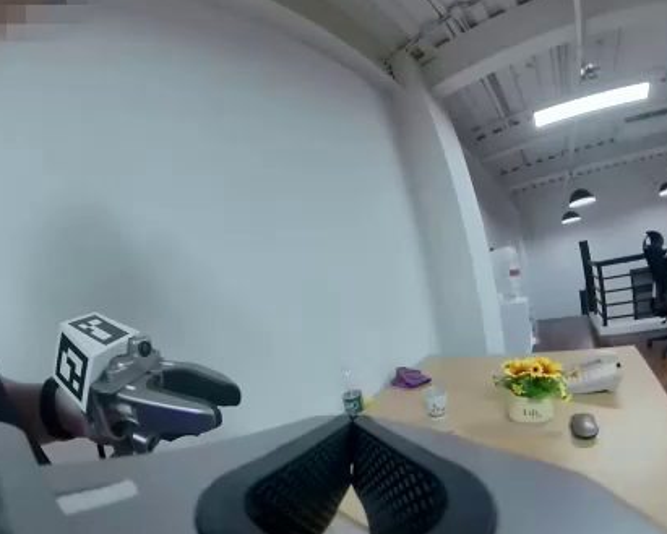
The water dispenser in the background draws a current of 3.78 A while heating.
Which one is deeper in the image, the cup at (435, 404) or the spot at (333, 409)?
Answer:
spot at (333, 409)
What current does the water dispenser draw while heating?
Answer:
The water dispenser draws 3.78 A while heating.
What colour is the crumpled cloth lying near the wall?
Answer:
The crumpled cloth is purple.
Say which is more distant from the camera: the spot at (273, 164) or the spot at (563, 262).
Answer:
spot at (563, 262)
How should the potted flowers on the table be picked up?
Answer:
They should be grasped gently by the sides of the pot and kept upright, without squeezing the petals.
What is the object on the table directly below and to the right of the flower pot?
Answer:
A computer mouse
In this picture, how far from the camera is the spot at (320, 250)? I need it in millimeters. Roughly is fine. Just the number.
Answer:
911
